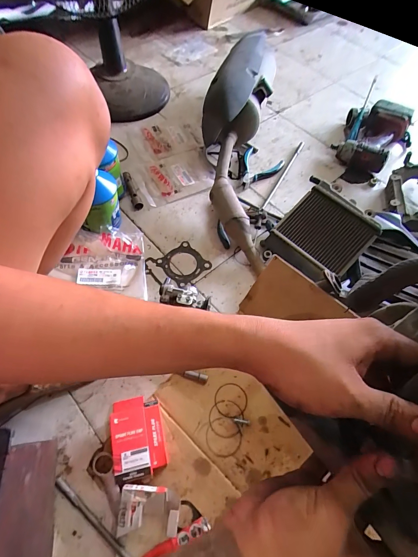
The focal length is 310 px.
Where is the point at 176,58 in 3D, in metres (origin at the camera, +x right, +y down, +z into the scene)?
(-0.112, -0.748, 1.044)

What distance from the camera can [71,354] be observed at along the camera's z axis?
217 mm

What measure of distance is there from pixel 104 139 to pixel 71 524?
0.53 m

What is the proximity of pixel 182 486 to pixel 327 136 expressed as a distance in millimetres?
1029

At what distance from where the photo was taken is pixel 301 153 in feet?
2.96

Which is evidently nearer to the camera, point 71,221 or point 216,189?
point 71,221

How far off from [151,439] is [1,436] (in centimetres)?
20.2

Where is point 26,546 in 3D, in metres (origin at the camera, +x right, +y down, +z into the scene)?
(-0.215, 0.315, 0.361)

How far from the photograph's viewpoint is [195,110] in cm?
86.9

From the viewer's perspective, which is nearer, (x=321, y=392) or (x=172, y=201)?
(x=321, y=392)

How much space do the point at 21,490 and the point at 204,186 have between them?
27.08 inches

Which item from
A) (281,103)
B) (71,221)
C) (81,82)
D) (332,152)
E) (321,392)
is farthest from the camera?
(281,103)

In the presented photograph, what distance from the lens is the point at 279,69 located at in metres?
1.17

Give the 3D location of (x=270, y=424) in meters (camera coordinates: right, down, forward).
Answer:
(0.104, 0.247, 0.519)

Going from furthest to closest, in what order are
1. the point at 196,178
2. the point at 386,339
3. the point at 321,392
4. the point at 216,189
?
the point at 196,178
the point at 216,189
the point at 386,339
the point at 321,392

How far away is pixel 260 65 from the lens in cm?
82.6

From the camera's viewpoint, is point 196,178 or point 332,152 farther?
point 332,152

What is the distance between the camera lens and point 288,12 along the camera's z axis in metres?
1.72

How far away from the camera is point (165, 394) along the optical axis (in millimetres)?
533

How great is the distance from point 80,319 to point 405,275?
26.4 centimetres

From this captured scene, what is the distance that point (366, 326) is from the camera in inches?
8.45

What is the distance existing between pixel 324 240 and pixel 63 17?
101.0 centimetres

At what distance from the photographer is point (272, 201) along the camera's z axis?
78.7 cm
